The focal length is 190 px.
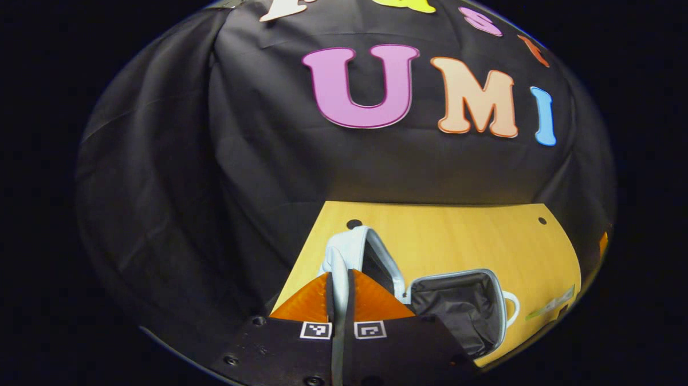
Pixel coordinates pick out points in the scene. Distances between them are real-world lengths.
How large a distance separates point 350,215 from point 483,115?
23.96 inches

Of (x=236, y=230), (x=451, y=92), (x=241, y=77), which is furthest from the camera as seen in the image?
(x=236, y=230)

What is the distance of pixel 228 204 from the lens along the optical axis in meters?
0.682

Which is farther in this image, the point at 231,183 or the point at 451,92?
the point at 231,183

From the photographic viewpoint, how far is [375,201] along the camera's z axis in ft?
2.239

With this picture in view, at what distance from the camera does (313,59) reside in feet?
1.287

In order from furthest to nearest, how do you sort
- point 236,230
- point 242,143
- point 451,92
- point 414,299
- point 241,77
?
point 236,230
point 242,143
point 241,77
point 451,92
point 414,299

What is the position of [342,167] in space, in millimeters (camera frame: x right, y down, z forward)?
(-6, -97, 616)

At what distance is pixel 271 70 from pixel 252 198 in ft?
1.925

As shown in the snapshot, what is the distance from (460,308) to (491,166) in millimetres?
516

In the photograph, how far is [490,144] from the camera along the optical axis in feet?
1.428

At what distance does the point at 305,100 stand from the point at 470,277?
2.366ft

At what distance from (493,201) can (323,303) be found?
30.40 inches

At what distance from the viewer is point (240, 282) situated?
67.3 cm

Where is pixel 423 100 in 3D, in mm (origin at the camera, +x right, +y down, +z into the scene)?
(222, -295, 420)

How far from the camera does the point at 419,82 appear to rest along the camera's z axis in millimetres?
387

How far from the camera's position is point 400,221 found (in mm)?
608

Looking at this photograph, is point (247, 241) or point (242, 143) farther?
point (247, 241)

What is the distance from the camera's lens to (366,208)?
2.273ft

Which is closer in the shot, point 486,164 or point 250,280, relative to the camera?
point 486,164

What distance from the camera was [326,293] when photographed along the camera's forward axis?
102 millimetres

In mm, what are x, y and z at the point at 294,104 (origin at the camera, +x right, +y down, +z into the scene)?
(-155, -317, 498)

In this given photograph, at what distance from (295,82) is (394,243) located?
63.7 cm
